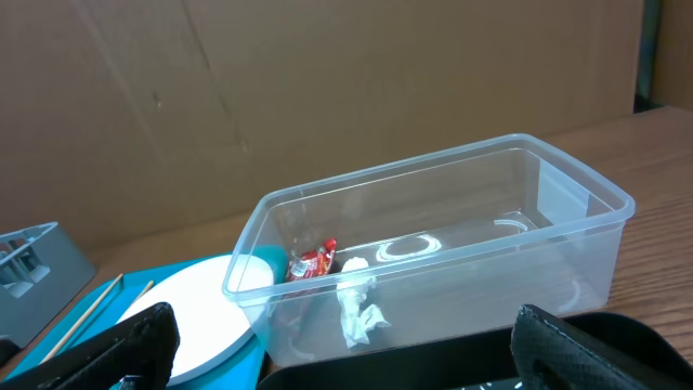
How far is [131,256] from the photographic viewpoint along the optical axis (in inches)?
23.94

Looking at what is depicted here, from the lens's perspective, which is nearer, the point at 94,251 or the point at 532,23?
the point at 532,23

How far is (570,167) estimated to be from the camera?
1.042 ft

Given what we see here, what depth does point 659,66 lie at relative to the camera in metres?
0.58

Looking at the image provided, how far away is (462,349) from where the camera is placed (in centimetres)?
24.8

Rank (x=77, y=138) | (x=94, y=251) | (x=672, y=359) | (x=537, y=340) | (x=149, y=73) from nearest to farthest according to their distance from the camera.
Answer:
(x=537, y=340) → (x=672, y=359) → (x=149, y=73) → (x=77, y=138) → (x=94, y=251)

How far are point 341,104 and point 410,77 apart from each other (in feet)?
0.39

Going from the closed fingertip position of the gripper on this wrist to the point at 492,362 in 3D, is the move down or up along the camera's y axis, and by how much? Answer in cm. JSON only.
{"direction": "down", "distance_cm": 8.7}

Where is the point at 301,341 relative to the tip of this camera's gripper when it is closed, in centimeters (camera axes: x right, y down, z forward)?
(-3.6, 9.3, 20.7)

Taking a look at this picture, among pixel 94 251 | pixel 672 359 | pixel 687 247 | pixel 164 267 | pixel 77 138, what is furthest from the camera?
pixel 94 251

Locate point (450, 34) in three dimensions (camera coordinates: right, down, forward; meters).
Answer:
(0.166, -0.245, 0.538)

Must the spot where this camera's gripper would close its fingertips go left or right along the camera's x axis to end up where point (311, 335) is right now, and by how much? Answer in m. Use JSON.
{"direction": "left", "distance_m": 0.027}

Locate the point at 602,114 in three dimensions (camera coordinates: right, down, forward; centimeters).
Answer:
(45.1, -13.8, 60.5)

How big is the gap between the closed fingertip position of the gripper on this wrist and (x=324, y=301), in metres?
0.19

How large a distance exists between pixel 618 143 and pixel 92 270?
859 millimetres

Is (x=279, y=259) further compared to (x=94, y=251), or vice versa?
(x=94, y=251)

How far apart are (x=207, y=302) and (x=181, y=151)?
29.9 cm

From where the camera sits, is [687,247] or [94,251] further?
[94,251]

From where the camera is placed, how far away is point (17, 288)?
0.46 meters

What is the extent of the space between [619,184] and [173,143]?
25.84 inches

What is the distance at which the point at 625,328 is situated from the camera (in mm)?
230

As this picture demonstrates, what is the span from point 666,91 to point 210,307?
782 millimetres

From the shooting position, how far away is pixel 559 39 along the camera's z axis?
0.55m

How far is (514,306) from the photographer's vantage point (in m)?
0.28

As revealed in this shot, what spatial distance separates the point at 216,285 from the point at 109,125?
351 millimetres

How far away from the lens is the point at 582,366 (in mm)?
68

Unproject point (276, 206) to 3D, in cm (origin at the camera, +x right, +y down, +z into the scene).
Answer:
(-8.0, 1.5, 42.3)
